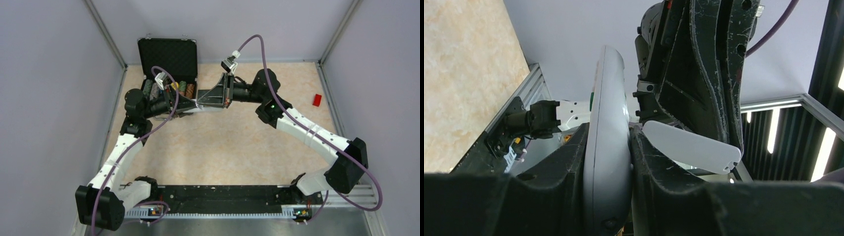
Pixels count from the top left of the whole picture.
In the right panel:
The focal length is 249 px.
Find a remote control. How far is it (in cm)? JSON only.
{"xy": [608, 86], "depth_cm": 14.0}
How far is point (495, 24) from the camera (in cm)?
66.0
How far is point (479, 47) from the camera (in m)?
0.580
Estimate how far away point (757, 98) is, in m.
0.908
